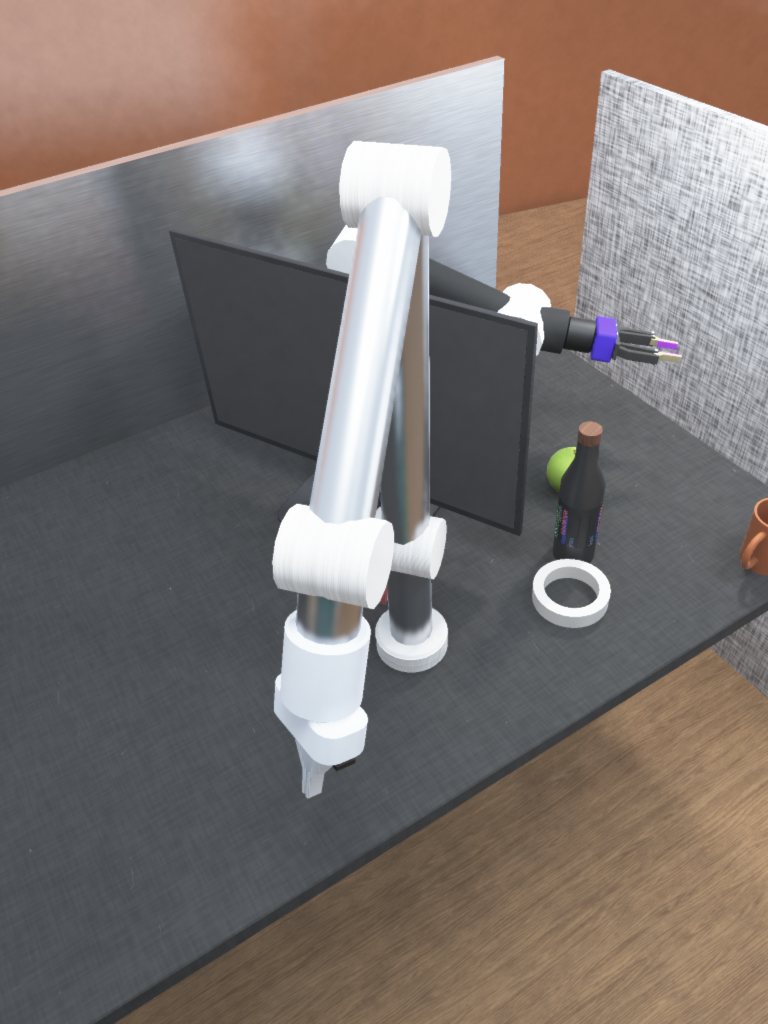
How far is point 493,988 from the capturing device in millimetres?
1570

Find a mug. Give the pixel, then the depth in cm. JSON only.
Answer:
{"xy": [756, 541], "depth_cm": 116.7}

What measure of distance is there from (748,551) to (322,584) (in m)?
0.727

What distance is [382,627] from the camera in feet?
3.767

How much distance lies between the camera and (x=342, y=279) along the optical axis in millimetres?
1073

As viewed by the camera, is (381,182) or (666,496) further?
(666,496)

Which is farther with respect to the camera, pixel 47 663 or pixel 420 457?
pixel 47 663

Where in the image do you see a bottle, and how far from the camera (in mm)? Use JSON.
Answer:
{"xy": [580, 499], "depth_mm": 1160}

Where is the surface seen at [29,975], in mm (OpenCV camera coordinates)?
(-365, 477, 893)

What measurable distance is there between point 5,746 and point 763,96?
4032 mm

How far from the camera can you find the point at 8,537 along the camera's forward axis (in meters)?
1.362

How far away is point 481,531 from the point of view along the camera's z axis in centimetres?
131.4

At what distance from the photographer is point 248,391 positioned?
51.77 inches

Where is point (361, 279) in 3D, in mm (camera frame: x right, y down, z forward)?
(-19, -193, 720)

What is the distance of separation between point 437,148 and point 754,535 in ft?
2.436

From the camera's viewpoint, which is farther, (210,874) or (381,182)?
(210,874)

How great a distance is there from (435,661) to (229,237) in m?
0.767

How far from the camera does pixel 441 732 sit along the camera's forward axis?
1.070m

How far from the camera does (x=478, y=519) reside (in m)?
1.220
